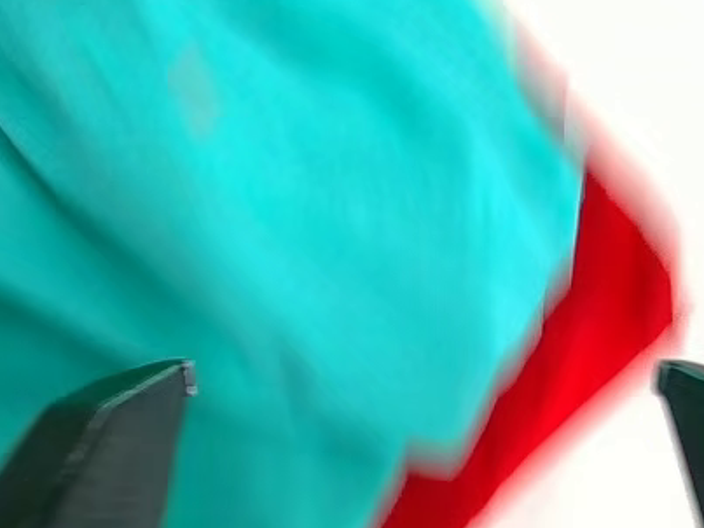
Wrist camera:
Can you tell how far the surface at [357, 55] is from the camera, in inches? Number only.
5.7

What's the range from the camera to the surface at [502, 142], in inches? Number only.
6.0

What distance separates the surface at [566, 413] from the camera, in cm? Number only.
16.6

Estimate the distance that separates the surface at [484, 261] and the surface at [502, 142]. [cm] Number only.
3.0

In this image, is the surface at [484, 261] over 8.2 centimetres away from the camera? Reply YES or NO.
YES

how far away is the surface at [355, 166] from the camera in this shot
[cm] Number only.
13.9

